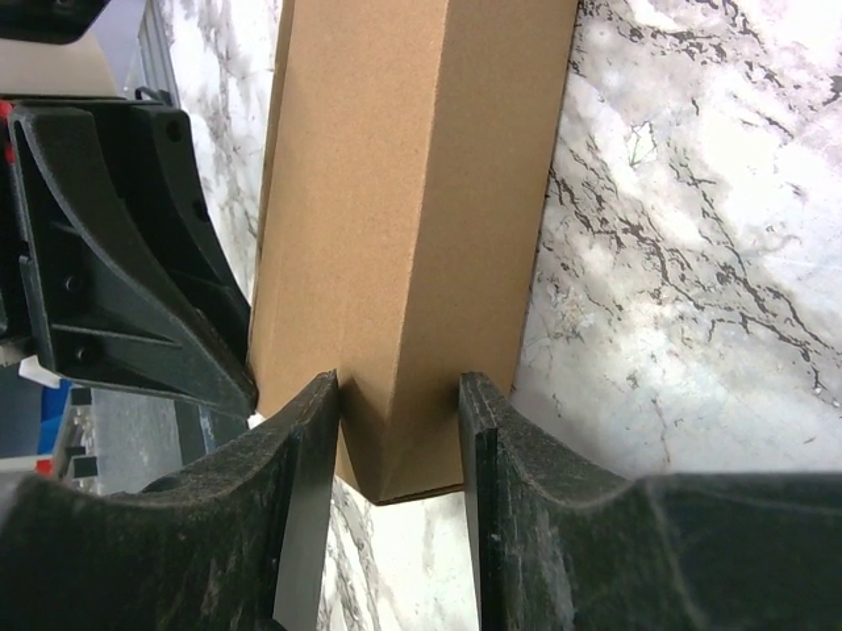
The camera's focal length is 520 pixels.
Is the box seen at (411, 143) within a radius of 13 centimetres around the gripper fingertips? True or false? True
